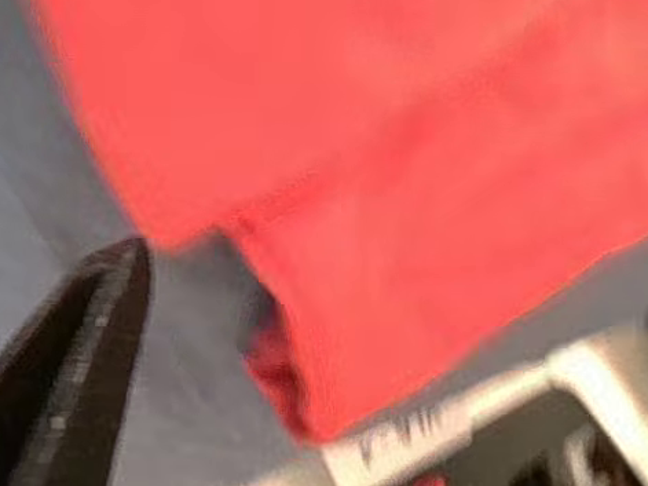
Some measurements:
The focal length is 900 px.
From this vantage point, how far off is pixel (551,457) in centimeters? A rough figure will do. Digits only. 64
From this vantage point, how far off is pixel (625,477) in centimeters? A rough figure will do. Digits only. 66
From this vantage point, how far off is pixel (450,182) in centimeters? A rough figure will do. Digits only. 23
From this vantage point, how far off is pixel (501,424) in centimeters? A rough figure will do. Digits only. 62
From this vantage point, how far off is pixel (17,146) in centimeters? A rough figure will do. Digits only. 19
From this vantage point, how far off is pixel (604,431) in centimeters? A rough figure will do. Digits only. 64
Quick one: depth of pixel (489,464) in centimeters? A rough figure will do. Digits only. 62
